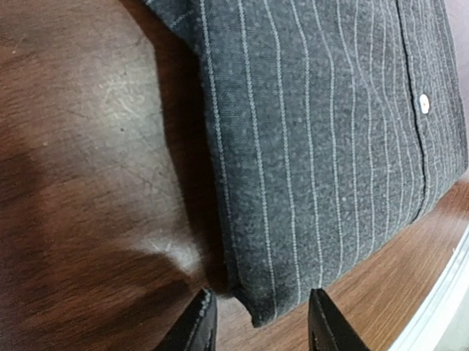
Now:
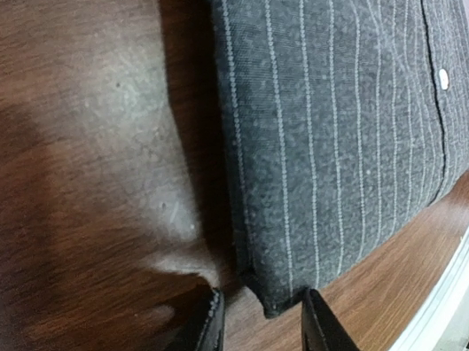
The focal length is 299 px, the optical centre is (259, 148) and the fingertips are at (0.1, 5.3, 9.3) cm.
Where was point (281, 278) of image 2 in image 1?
[265, 293]
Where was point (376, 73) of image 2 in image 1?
[351, 109]
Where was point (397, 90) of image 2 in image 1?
[373, 122]
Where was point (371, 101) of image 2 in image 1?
[346, 135]
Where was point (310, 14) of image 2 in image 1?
[287, 64]
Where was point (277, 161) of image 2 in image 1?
[257, 195]
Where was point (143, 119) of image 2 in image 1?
[144, 158]
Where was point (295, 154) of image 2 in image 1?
[274, 188]
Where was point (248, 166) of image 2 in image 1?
[233, 200]
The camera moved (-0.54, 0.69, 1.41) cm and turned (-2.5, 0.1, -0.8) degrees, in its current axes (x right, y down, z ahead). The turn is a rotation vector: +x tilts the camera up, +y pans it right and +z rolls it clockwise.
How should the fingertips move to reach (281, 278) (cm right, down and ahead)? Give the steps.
Match in image 1: (265, 293)
Lens distortion: large, but it mostly cancels out here
Without the rotation = (265, 293) rotated by (2.5, -0.1, 0.8) degrees = (262, 277)
Shift in x = 262 - 281 = -19 px
Pixels from centre = 262 - 259 = 3 px
Depth = (focal length · move right - pixels from centre · move ahead) / shift = (299 · (-0.54) - 3 · 1.41) / (-19) = (-161.46 - 4.23) / (-19) = -165.69 / (-19) = 8.7 cm
Right of the camera ≈ 0.7 cm
Down from the camera ≈ 4.1 cm
Offset = (right, down, depth) - fingertips = (0.7, 4.1, 8.7) - (0.1, 5.3, 9.3) = (0.6, -1.2, -0.6) cm
Between the fingers? maybe
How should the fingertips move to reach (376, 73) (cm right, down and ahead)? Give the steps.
Match in image 1: (351, 109)
Lens distortion: too large to triangulate
Depth by eye ≈ 10.1 cm
Right of the camera ≈ 4.3 cm
Down from the camera ≈ -2.7 cm
Offset = (right, down, depth) - fingertips = (4.3, -2.7, 10.1) - (0.1, 5.3, 9.3) = (4.2, -8.0, 0.8) cm
Between the fingers? no
